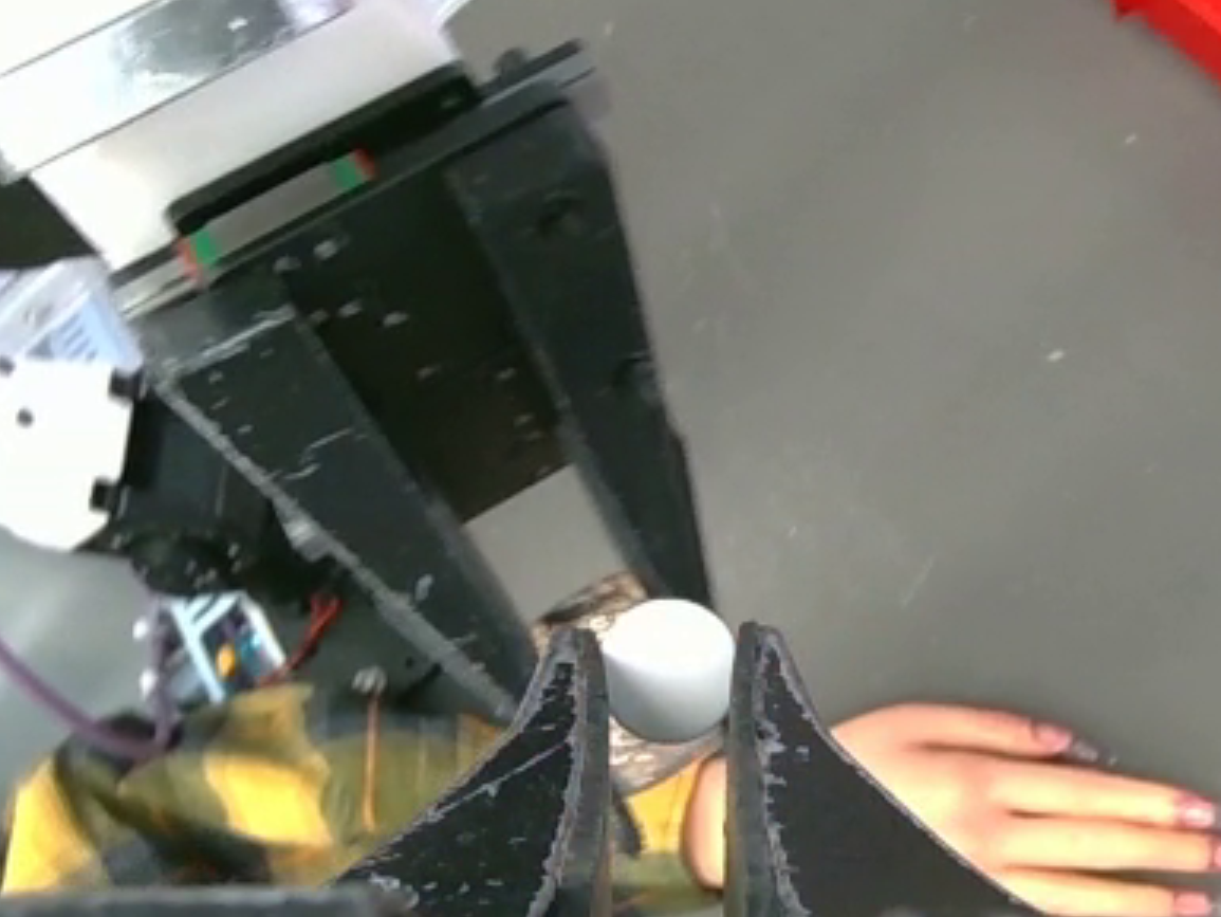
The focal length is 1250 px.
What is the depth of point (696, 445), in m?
0.58
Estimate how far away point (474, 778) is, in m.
0.10
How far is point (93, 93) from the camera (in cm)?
13.1
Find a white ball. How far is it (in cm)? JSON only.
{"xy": [670, 648], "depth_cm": 14.0}
